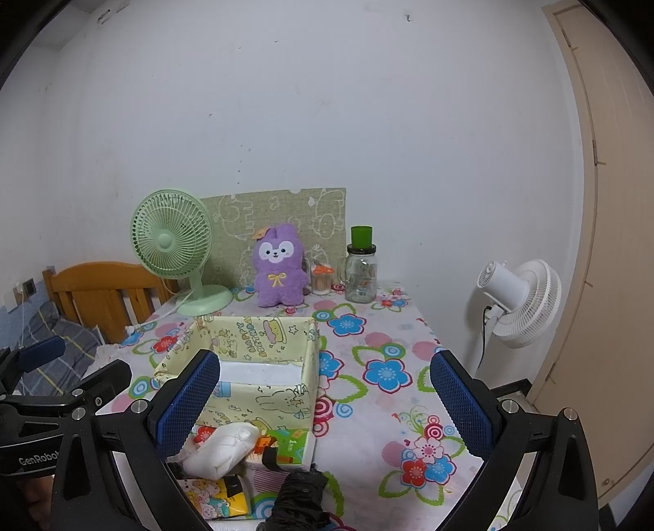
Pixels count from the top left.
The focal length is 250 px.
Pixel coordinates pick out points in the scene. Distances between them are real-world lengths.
1. Report the point-to-point distance between pixel column 501, row 192 and pixel column 275, row 181.
approx. 726 millimetres
2. Find the depth of pixel column 444, row 297.
approx. 779 millimetres
3. How much distance lies between pixel column 444, row 297 and pixel column 377, row 487, point to point?
approx. 692 millimetres
